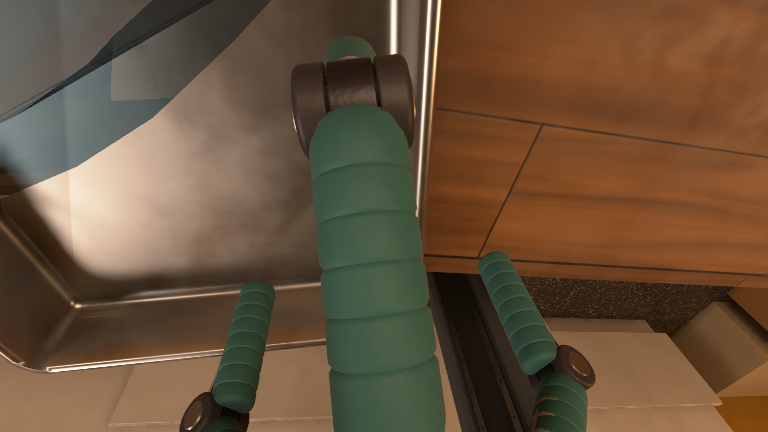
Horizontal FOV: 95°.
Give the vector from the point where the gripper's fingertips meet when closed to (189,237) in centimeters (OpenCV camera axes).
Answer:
(-12.6, 1.2, 10.6)

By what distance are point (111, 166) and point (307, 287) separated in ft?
0.485

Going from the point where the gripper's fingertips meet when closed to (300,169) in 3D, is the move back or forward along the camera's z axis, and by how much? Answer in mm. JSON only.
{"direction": "forward", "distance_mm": 82}

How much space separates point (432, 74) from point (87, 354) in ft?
0.917

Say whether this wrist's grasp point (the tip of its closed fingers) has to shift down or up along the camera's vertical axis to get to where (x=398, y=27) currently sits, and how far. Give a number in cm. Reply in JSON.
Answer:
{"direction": "up", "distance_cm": 9.3}

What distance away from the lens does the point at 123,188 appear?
21.0 centimetres

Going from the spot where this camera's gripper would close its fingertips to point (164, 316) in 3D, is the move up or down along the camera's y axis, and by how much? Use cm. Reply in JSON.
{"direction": "down", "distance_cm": 7.1}

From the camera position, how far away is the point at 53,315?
0.246 metres

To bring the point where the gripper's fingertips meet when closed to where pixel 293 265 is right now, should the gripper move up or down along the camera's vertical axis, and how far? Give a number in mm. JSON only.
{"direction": "down", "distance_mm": 35}

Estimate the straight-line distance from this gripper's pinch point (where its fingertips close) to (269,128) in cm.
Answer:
10.1

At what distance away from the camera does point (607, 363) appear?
1.731m

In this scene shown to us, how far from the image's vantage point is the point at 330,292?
0.042 metres

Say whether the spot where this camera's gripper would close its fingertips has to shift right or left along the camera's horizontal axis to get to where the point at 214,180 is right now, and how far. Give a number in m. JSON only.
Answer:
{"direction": "left", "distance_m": 0.097}

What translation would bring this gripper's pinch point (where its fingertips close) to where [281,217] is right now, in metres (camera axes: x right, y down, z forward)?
(-0.064, -0.001, 0.104)

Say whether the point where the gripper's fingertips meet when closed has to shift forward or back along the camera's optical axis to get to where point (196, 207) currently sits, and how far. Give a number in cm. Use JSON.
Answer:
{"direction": "forward", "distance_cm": 9.1}

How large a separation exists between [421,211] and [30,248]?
0.834 ft

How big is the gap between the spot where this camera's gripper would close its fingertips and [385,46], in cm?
9.8

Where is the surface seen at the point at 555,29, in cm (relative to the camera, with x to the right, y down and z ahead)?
(9.1, -9.9, 18.8)

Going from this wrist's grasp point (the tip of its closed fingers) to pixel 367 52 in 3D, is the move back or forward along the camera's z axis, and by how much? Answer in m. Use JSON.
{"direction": "back", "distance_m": 0.053}

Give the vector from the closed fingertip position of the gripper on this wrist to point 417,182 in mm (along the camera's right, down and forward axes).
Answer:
(21, -18, 35)
